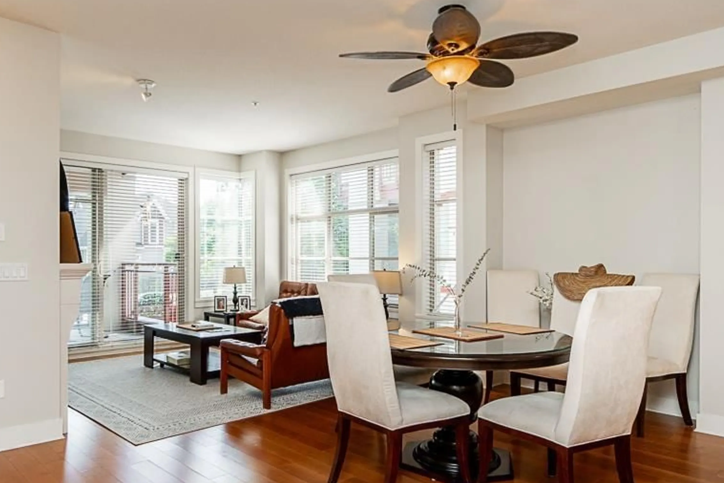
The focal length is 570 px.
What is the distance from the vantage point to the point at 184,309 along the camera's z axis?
7.42 metres

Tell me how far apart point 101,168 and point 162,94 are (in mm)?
2205

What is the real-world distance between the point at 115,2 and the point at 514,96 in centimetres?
313

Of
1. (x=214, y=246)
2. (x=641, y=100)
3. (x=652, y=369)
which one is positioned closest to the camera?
(x=652, y=369)

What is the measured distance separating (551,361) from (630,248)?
2.31 m

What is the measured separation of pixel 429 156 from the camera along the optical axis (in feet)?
19.1

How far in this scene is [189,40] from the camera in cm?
381

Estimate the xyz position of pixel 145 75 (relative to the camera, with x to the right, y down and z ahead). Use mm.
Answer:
(-1736, -1324, 4509)

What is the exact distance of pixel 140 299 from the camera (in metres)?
7.06

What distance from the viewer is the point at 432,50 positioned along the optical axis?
3.18 metres

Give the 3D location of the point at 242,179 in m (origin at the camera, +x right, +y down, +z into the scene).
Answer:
(-1.72, -0.88, 8.12)

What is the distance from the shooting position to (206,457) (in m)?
3.30

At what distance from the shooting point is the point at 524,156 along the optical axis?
544cm

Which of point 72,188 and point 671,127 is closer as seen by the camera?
point 671,127

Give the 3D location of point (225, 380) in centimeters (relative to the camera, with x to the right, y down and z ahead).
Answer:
(-118, 119, 483)

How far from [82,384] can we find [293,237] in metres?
3.56

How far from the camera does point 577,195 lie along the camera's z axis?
5.07 meters

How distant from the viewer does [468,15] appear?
3.11 meters

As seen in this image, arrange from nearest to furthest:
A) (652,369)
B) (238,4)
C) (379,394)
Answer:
(379,394), (238,4), (652,369)

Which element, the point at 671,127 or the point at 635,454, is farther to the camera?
the point at 671,127

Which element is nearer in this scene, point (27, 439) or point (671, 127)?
point (27, 439)

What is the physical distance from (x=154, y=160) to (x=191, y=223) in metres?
0.93

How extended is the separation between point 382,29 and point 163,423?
3040 millimetres
